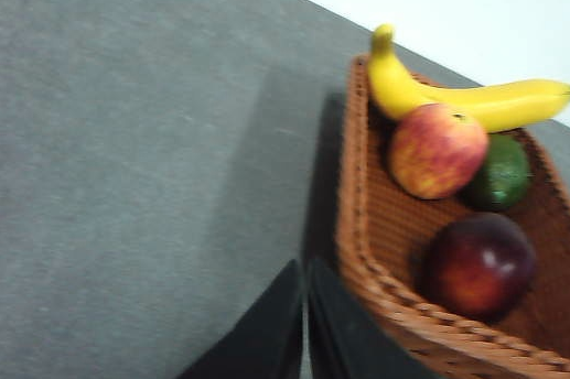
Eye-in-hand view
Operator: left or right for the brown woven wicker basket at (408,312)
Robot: right
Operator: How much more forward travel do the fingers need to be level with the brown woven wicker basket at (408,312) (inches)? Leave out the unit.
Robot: 3.0
